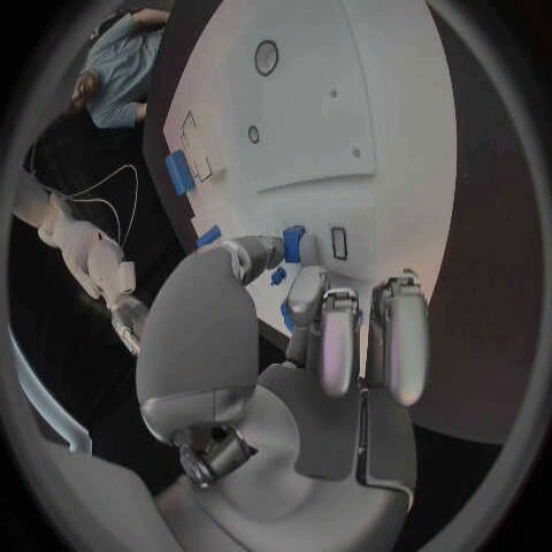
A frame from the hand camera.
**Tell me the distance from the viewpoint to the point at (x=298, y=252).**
12.8 centimetres

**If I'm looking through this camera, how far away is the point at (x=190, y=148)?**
16.1 centimetres

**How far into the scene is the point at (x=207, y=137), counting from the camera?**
13.6 centimetres

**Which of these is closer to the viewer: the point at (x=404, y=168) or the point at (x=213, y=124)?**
The point at (x=404, y=168)

